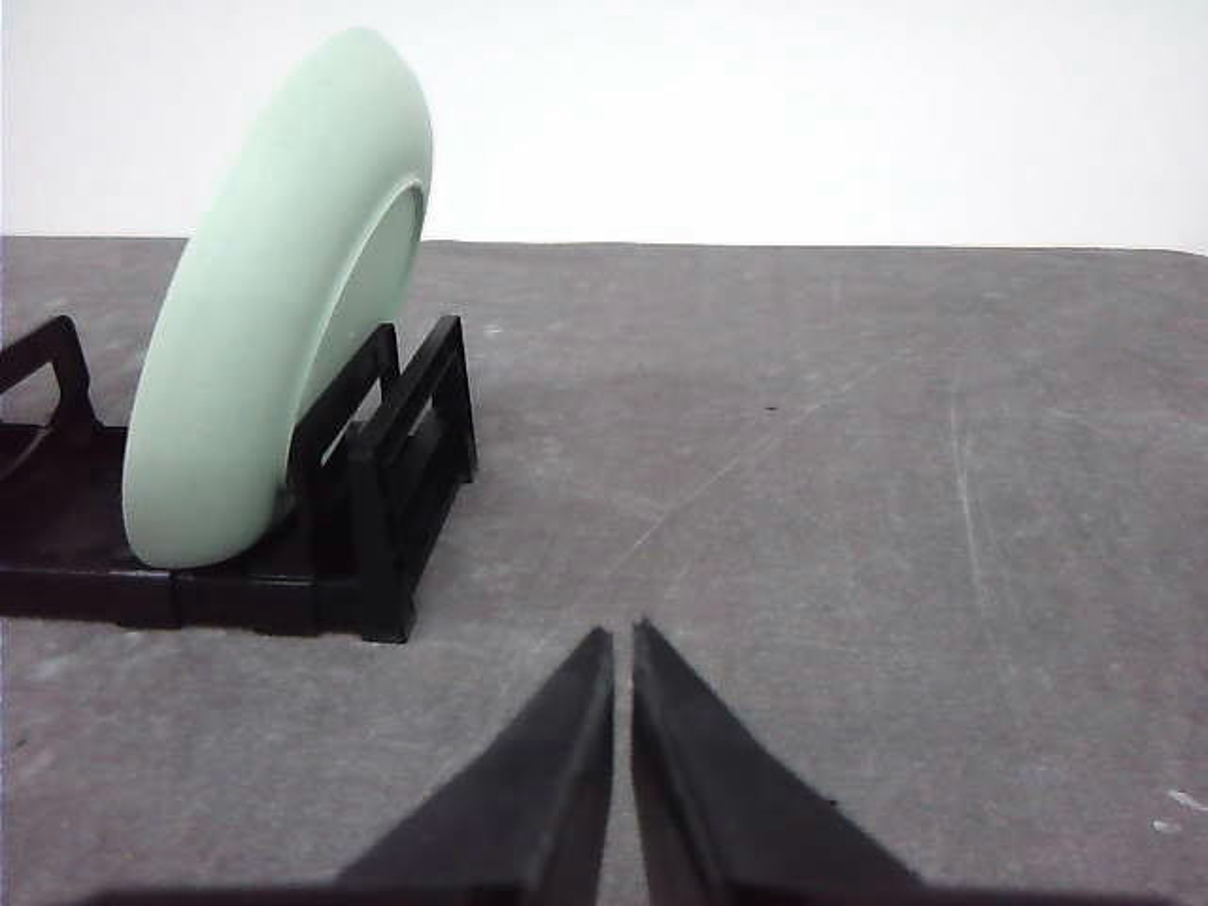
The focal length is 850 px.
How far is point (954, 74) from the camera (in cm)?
64.2
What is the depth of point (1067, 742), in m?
0.27
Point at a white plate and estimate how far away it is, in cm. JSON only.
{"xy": [295, 263], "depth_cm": 23.4}
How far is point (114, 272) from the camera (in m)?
0.66
